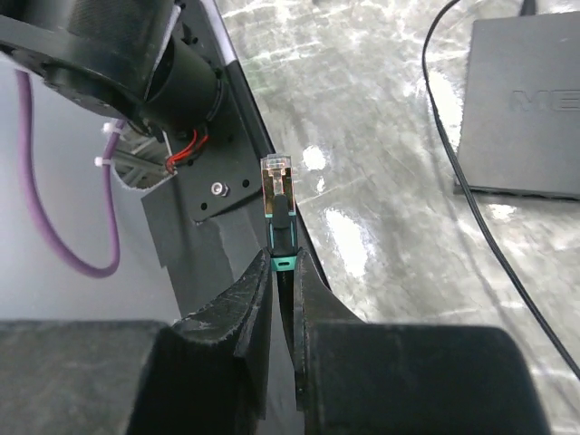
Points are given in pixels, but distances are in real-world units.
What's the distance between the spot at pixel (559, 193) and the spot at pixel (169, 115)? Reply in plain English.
distance from the spot at pixel (559, 193) to the spot at pixel (169, 115) is roughly 24.6cm
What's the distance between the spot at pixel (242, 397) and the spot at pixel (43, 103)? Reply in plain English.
distance from the spot at pixel (242, 397) to the spot at pixel (43, 103) is roughly 44.9cm
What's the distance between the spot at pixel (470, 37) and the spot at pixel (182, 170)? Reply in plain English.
distance from the spot at pixel (470, 37) to the spot at pixel (182, 170) is roughly 23.0cm
